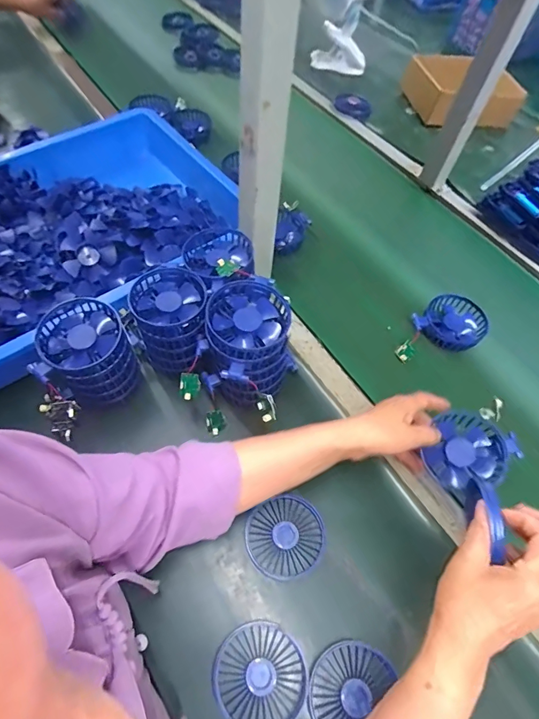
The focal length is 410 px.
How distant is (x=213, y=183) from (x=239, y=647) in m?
0.741

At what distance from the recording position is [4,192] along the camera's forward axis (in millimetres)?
626

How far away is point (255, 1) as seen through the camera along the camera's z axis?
0.346 m

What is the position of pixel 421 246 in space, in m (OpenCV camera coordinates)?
(0.309, -0.231, 0.856)

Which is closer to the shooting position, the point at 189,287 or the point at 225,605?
the point at 225,605

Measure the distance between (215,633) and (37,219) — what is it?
2.035ft

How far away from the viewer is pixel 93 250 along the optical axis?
574 millimetres

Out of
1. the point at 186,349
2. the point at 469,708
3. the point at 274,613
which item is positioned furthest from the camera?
the point at 186,349

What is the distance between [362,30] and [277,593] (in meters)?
1.209

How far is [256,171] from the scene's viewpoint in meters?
0.477

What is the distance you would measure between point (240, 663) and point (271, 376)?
0.292 m

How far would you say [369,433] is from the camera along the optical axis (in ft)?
1.416

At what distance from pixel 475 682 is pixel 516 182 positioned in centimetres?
75.8

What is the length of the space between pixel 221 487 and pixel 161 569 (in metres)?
0.139

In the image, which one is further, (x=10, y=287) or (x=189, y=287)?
(x=10, y=287)

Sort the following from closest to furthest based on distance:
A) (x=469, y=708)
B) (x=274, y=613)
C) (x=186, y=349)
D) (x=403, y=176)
(x=469, y=708)
(x=274, y=613)
(x=186, y=349)
(x=403, y=176)

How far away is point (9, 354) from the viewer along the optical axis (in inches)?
18.47

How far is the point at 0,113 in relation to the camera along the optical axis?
2.700 feet

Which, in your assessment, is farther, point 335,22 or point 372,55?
point 372,55

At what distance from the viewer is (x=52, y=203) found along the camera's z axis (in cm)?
62.2

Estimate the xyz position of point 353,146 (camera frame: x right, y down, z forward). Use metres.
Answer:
(0.156, -0.401, 0.785)

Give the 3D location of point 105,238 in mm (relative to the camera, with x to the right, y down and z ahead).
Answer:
(-234, -172, 577)

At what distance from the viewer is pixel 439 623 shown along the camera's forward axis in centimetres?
32.3
